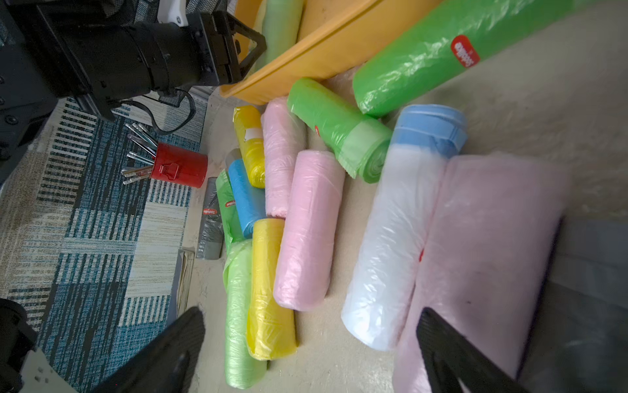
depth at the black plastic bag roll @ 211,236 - 41.2 centimetres.
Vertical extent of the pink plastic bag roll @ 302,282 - 4.8 centimetres.
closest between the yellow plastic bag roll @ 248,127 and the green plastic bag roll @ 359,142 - The green plastic bag roll.
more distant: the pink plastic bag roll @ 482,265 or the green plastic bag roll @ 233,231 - The green plastic bag roll.
